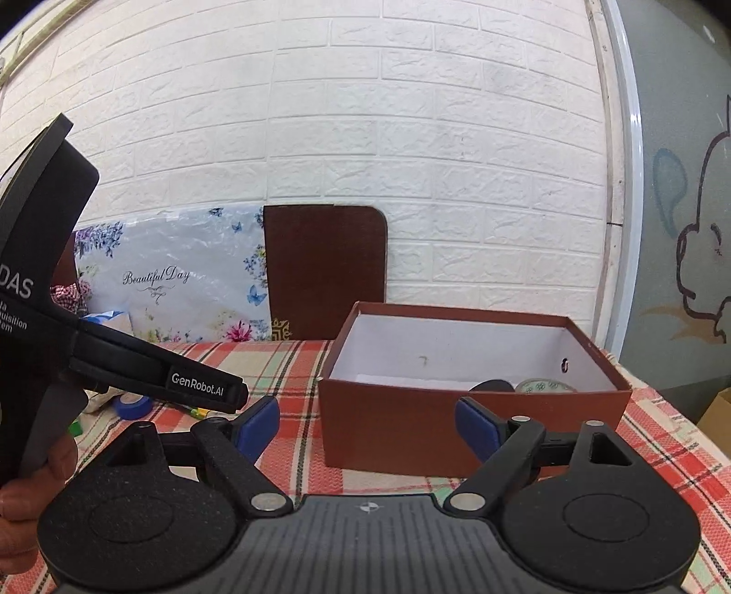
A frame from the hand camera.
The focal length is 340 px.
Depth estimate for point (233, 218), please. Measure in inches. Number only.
21.1
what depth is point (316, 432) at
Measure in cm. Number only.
35.5
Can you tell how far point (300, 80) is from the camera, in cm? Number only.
48.5
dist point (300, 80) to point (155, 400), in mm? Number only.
571
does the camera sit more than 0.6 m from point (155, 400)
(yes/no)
no
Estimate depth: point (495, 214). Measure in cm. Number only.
57.4
